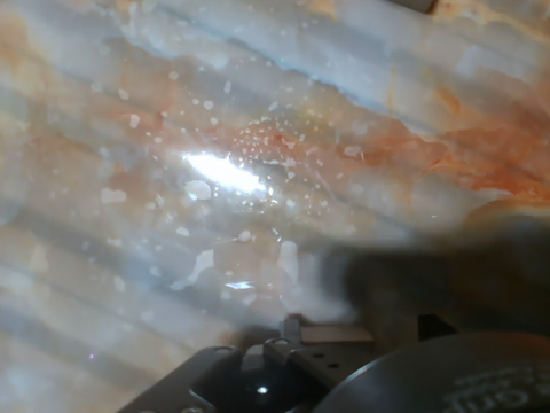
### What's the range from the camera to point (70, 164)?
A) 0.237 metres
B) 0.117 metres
A

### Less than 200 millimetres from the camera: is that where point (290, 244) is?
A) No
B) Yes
A

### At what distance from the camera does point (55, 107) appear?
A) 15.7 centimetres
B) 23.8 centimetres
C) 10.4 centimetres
B

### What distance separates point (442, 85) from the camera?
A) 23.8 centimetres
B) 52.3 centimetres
A

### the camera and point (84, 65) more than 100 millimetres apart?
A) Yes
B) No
A

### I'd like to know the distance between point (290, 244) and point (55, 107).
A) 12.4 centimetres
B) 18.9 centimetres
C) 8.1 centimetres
A

